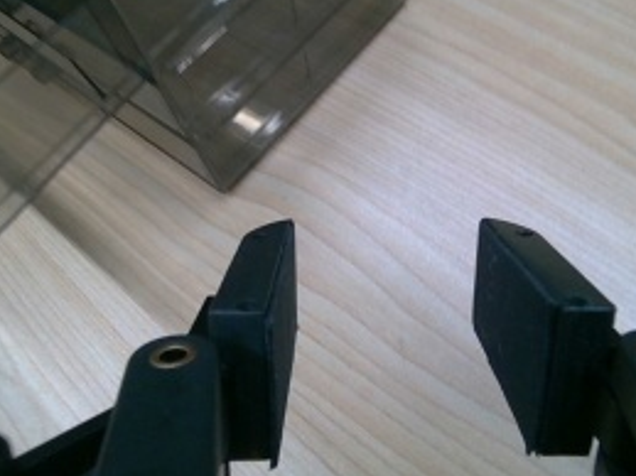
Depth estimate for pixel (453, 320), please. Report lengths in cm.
19.3 cm or so.
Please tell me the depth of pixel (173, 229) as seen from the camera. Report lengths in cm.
Its depth is about 22.4 cm.
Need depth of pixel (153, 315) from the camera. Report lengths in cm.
21.0 cm, roughly.
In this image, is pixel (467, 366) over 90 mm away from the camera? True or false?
true
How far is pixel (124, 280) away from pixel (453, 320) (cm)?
Close to 13.0 cm.
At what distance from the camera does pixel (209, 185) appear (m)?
About 0.232 m.
